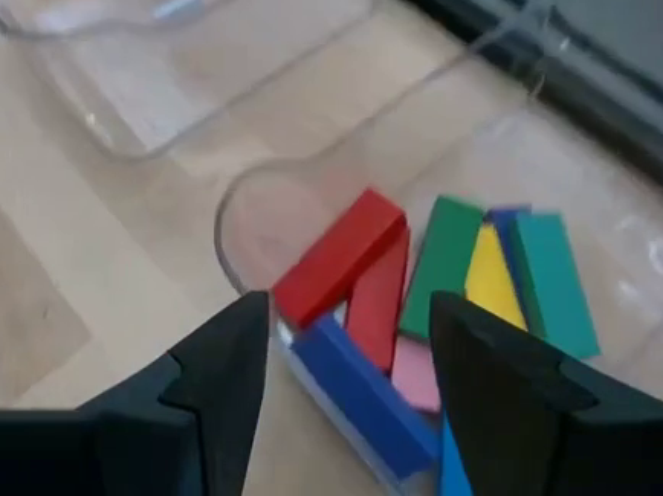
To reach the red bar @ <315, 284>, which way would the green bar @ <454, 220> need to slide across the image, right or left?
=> Left.
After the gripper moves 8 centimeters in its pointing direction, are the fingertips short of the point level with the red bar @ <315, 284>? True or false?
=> True.
